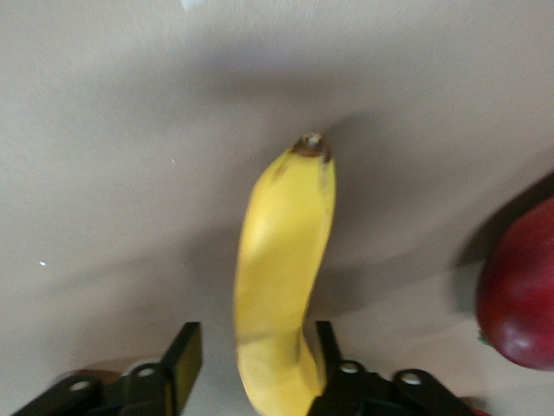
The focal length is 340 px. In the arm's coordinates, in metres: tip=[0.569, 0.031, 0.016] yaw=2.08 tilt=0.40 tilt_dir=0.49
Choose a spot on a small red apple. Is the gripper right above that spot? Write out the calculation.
Small red apple: pixel (514, 305)
Where the gripper would land: (258, 338)
Gap right in the picture ≈ 0.107 m
Gap up in the picture ≈ 0.032 m
Picture right, in the arm's axes = (cos(yaw), sin(yaw)) = (cos(2.08), sin(2.08)) = (-0.487, 0.873)
Picture up, in the arm's axes = (-sin(yaw), cos(yaw)) = (-0.873, -0.487)
Move = gap right * picture right + gap up * picture up = 0.107 * (-0.487, 0.873) + 0.032 * (-0.873, -0.487) = (-0.080, 0.078) m
New position = tip + move = (0.569, 0.031) + (-0.080, 0.078) = (0.489, 0.109) m
Length of the move = sqrt((-0.080)^2 + 0.078^2) = 0.112 m
Lined up (within 0.02 m)? 0.112 >= 0.02, so no
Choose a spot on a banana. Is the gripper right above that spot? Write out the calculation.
Banana: pixel (291, 205)
Where the gripper would land: (258, 338)
Gap right in the picture ≈ 0.016 m
Gap up in the picture ≈ 0.076 m
Picture right, in the arm's axes = (cos(yaw), sin(yaw)) = (cos(2.08), sin(2.08)) = (-0.487, 0.873)
Picture up, in the arm's axes = (-sin(yaw), cos(yaw)) = (-0.873, -0.487)
Move = gap right * picture right + gap up * picture up = 0.016 * (-0.487, 0.873) + 0.076 * (-0.873, -0.487) = (-0.074, -0.023) m
New position = tip + move = (0.569, 0.031) + (-0.074, -0.023) = (0.495, 0.008) m
Length of the move = sqrt((-0.074)^2 + (-0.023)^2) = 0.077 m
Lined up (within 0.02 m)? 0.077 >= 0.02, so no
